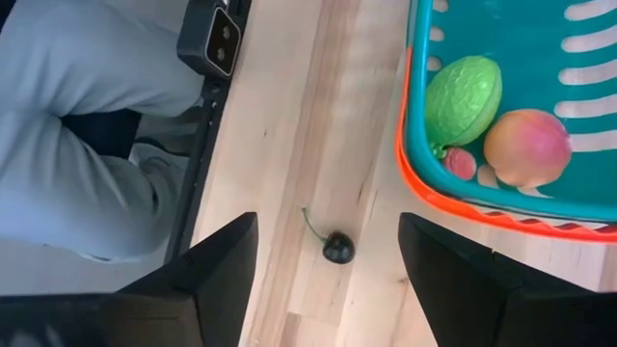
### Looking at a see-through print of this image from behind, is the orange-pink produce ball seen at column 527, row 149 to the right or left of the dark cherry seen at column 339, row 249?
left

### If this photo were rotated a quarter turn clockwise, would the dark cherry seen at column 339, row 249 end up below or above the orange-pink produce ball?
above

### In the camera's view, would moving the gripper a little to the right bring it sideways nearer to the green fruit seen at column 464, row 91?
yes

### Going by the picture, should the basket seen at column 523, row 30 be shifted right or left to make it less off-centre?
left

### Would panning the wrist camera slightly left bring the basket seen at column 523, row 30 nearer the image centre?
no

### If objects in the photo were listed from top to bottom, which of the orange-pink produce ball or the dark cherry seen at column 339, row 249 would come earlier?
the orange-pink produce ball

